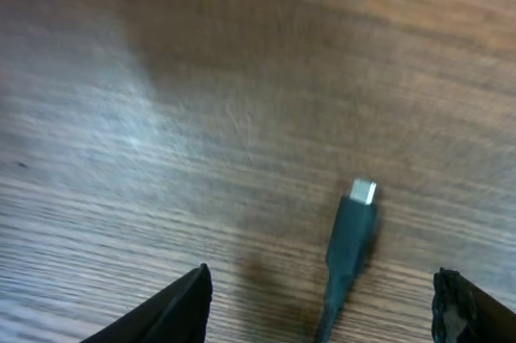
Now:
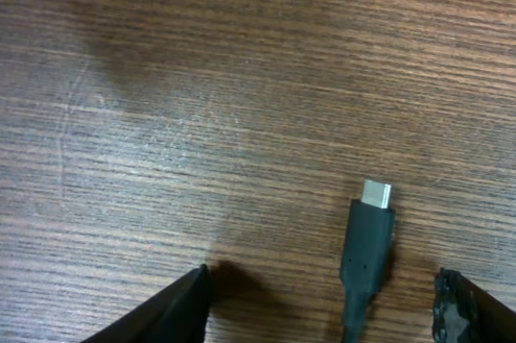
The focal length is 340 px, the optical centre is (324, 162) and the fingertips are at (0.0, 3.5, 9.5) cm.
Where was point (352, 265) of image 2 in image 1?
[337, 252]
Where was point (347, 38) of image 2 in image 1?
[349, 60]
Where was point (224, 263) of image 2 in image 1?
[224, 242]
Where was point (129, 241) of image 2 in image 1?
[141, 215]
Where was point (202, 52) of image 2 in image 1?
[226, 60]
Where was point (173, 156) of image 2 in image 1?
[191, 145]
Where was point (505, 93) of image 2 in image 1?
[476, 118]
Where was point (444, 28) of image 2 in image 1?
[430, 61]
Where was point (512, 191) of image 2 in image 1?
[476, 200]
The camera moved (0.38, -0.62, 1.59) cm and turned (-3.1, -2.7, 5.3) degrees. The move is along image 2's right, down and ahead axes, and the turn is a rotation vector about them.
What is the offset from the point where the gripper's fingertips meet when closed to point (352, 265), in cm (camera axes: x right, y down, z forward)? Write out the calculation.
In image 1: (337, 252)
Lens distortion: small
Corrected for the turn = (337, 252) rotated by (3.1, 2.7, -5.3) degrees = (360, 231)
Shift in y = 231 - 265 = -34 px
Pixels from centre = 231 - 162 = 69 px
Depth = (focal length × move down - pixels from centre × move ahead) / shift = (340 × (-0.62) - 69 × 1.59) / (-34) = (-210.8 - 109.71) / (-34) = -320.51 / (-34) = 9.4 cm
Right of the camera = (x - centre x) × depth / focal length = (352 - 324) × 9.4 / 340 = 0.8 cm
Down from the camera = (y - centre y) × depth / focal length = (265 - 162) × 9.4 / 340 = 2.8 cm
From the fingertips = (right, down, depth) - fingertips = (0.8, 2.8, 9.4) - (0.0, 3.5, 9.5) = (0.8, -0.7, -0.1) cm
Would closing now pinch that exact spot? yes
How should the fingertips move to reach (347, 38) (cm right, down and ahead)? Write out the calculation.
In image 1: (349, 60)
Lens distortion: small
Corrected for the turn = (349, 60) rotated by (3.1, 2.7, -5.3) degrees = (355, 36)
Shift in x = 355 - 347 = 8 px, too small to triangulate
Depth ≈ 9.4 cm
Right of the camera = (x - centre x) × depth / focal length = (347 - 324) × 9.4 / 340 = 0.6 cm
Down from the camera = (y - centre y) × depth / focal length = (38 - 162) × 9.4 / 340 = -3.4 cm
From the fingertips = (right, down, depth) - fingertips = (0.6, -3.4, 9.4) - (0.0, 3.5, 9.5) = (0.6, -6.9, -0.1) cm
Would closing now pinch that exact spot? no
